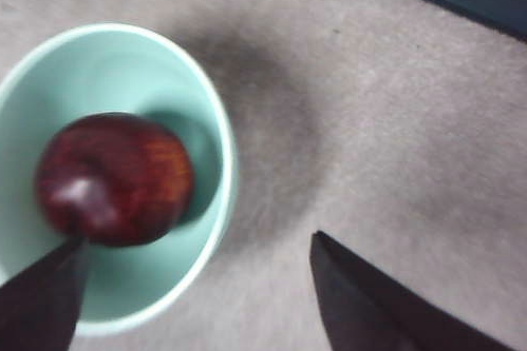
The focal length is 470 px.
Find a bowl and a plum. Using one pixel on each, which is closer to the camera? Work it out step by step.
Bowl: at (10, 157), depth ≈ 20.9 cm
Plum: at (114, 179), depth ≈ 18.3 cm
Comparison: 18.3 < 20.9
Closer to the camera: plum
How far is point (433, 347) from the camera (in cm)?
7.2
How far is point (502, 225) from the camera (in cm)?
18.1
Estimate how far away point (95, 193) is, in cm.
18.2
